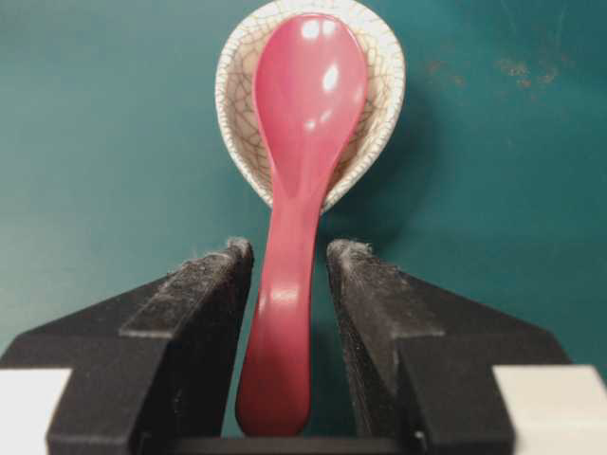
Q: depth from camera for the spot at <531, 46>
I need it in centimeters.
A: 24.5 cm from the camera.
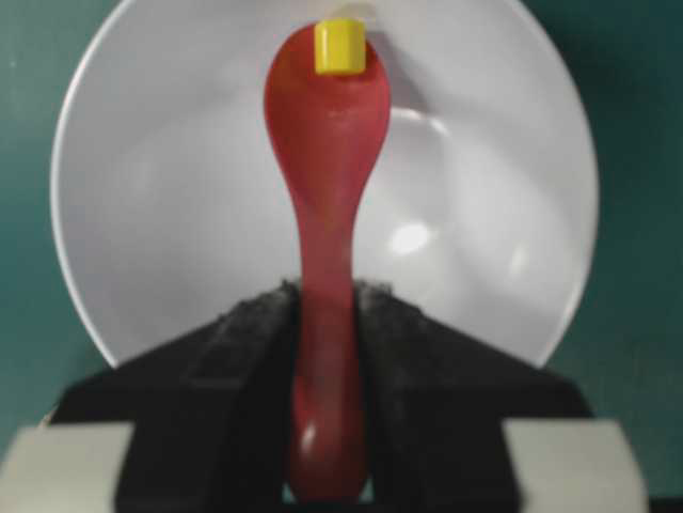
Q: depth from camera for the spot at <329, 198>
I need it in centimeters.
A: 15.9 cm from the camera.
